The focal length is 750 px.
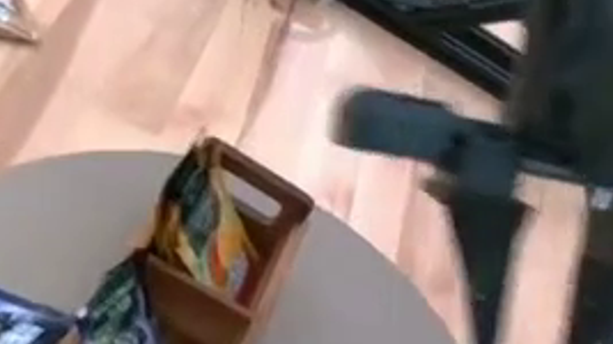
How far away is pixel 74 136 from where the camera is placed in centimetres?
45.8

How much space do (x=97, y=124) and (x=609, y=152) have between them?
0.331m

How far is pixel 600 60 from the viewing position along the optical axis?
0.238 m

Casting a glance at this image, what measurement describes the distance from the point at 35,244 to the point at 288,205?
0.443ft

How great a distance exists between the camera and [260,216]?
0.429 m

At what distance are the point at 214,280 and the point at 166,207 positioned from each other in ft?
0.168

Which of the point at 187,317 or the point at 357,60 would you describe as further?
the point at 357,60

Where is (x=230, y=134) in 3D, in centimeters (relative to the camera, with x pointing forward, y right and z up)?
(52.5, -5.1, 2.5)

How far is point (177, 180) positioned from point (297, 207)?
0.079m

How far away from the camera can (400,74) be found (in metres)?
0.680

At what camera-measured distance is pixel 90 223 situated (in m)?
0.423

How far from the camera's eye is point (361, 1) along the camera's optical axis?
0.704 m

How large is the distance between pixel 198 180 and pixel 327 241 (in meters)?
0.136

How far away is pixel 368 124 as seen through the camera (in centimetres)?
24.6

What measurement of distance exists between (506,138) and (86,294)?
0.240 metres

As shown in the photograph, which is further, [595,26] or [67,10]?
[67,10]

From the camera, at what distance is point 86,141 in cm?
46.1

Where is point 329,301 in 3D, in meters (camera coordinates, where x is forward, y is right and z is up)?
(0.468, 0.015, -0.083)

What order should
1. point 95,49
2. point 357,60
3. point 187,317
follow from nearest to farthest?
point 187,317 → point 95,49 → point 357,60

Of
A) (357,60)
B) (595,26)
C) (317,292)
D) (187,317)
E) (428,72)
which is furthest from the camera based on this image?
(428,72)

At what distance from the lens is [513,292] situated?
0.567 meters

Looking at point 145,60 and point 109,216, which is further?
point 145,60

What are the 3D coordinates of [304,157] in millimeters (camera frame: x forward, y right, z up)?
(546, -1, 10)
